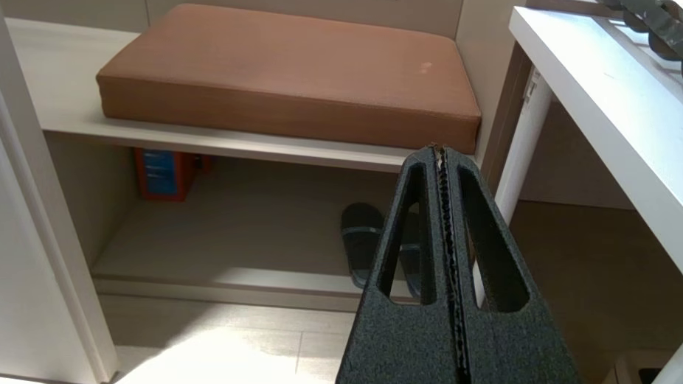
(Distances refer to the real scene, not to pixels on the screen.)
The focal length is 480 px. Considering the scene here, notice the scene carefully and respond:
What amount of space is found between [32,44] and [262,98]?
24.22 inches

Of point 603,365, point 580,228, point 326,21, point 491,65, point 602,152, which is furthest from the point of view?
point 580,228

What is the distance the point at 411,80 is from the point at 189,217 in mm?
635

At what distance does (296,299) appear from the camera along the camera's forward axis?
1057 mm

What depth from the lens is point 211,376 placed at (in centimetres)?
93.8

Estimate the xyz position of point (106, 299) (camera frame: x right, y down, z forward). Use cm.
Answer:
(-49.5, 22.9, 106.0)

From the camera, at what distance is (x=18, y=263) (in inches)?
28.75

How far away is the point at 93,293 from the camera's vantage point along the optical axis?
32.08 inches

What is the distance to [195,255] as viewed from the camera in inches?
43.20

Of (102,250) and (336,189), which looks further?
(336,189)

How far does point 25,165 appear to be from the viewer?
0.64 meters

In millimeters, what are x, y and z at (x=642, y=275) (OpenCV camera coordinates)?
(795, 221, 1176)

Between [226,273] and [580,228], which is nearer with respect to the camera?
[226,273]

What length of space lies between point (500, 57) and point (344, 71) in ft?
0.98

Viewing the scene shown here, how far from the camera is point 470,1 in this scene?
1013mm

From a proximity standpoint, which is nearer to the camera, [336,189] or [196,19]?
[196,19]

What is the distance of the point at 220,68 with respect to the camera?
2.875ft

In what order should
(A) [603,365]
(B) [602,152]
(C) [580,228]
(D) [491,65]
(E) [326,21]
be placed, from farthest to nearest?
1. (C) [580,228]
2. (E) [326,21]
3. (A) [603,365]
4. (D) [491,65]
5. (B) [602,152]

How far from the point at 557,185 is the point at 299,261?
810 mm

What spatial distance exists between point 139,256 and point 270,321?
1.061ft

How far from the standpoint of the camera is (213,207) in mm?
1216

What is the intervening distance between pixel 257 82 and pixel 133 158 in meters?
0.49

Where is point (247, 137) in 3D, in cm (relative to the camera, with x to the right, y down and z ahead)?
(-16.4, -9.6, 86.1)
